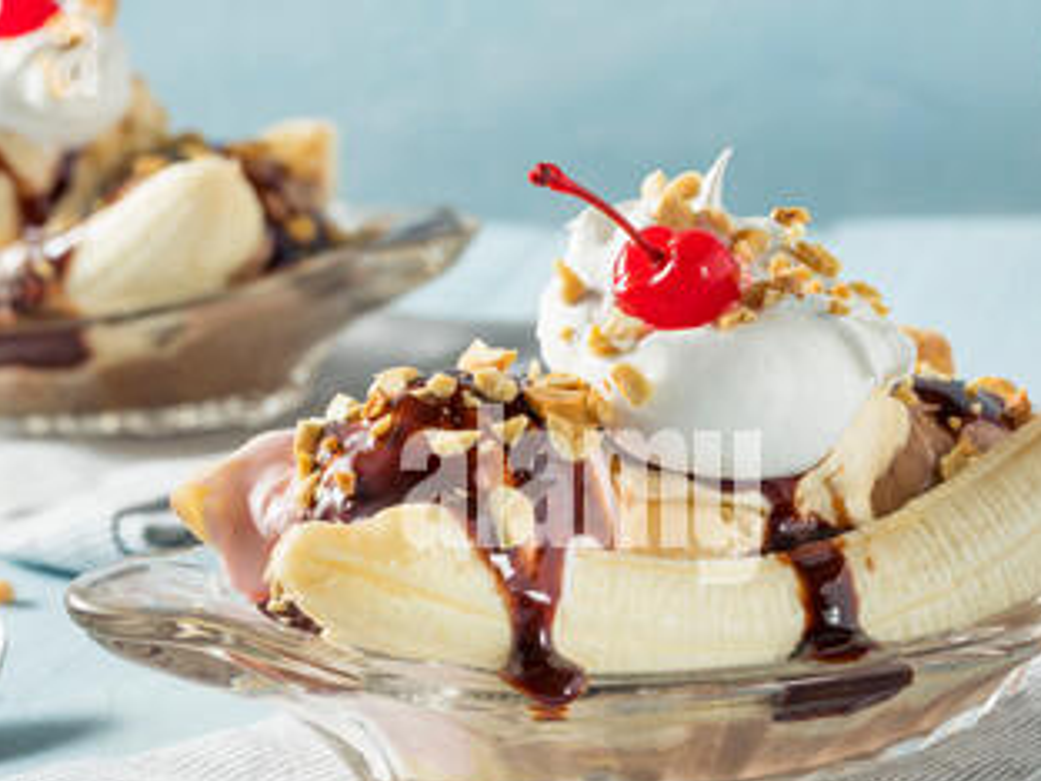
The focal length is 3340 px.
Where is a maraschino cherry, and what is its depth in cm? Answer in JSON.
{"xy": [662, 265], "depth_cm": 59.7}
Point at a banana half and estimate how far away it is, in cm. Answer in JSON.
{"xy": [745, 599], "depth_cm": 57.6}
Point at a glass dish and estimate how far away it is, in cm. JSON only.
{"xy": [632, 715], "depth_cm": 57.2}
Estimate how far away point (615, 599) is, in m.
0.57
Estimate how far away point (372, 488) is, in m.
0.59
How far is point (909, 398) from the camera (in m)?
0.62
